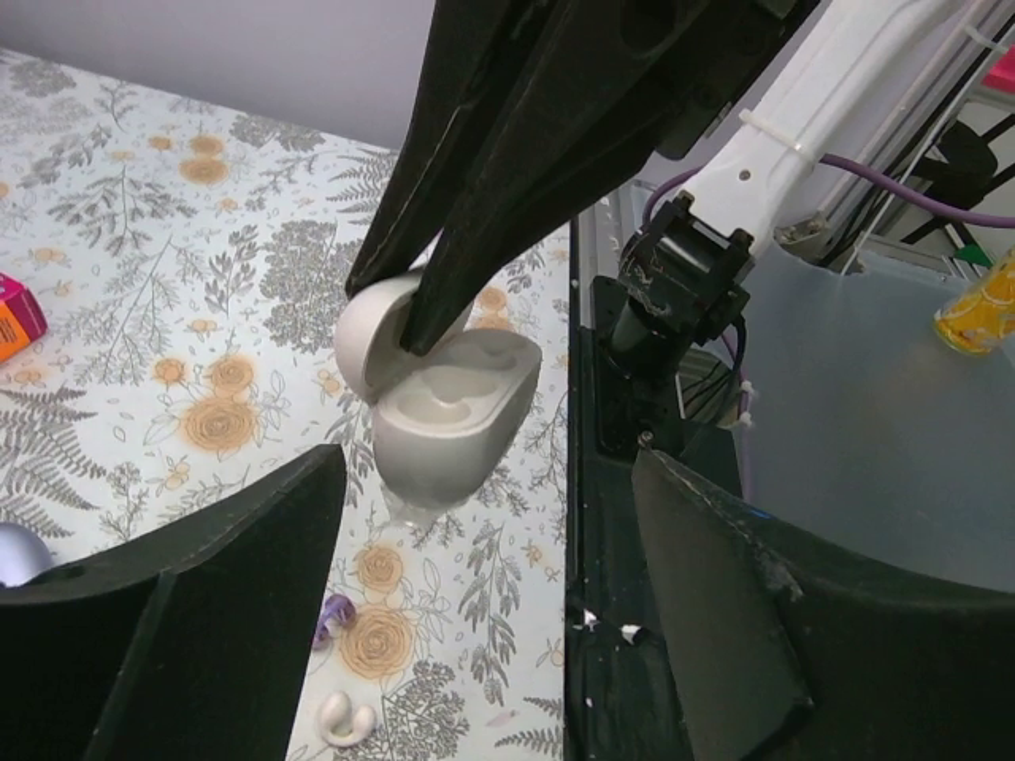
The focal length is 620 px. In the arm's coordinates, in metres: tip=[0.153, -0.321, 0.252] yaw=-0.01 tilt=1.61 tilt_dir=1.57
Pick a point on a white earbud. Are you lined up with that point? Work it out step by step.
White earbud: pixel (343, 728)
Where the gripper would land if lowered vertically: (489, 461)
Offset right in the picture ≈ -0.021 m
Offset up in the picture ≈ -0.007 m
Picture right, in the arm's axes = (cos(yaw), sin(yaw)) = (cos(-0.01), sin(-0.01)) = (1.000, -0.010)
Picture up, in the arm's axes = (-sin(yaw), cos(yaw)) = (0.010, 1.000)
Move = offset right × picture right + offset up × picture up = -0.021 × (1.000, -0.010) + (-0.007) × (0.010, 1.000) = (-0.021, -0.007) m
New position = tip + move = (0.153, -0.321) + (-0.021, -0.007) = (0.132, -0.328) m
Length of the move = √((-0.021)² + (-0.007)²) = 0.022 m
Lined up (within 0.02 m)? 0.022 ≥ 0.02, so no
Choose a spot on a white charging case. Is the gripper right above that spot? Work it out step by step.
White charging case: pixel (452, 405)
Where the gripper would land if lowered vertically: (489, 461)
Offset right in the picture ≈ -0.013 m
Offset up in the picture ≈ -0.004 m
Picture right, in the arm's axes = (cos(yaw), sin(yaw)) = (cos(-0.01), sin(-0.01)) = (1.000, -0.010)
Picture up, in the arm's axes = (-sin(yaw), cos(yaw)) = (0.010, 1.000)
Move = offset right × picture right + offset up × picture up = -0.013 × (1.000, -0.010) + (-0.004) × (0.010, 1.000) = (-0.013, -0.004) m
New position = tip + move = (0.153, -0.321) + (-0.013, -0.004) = (0.140, -0.325) m
Length of the move = √((-0.013)² + (-0.004)²) = 0.014 m
Lined up (within 0.02 m)? 0.014 < 0.02, so yes
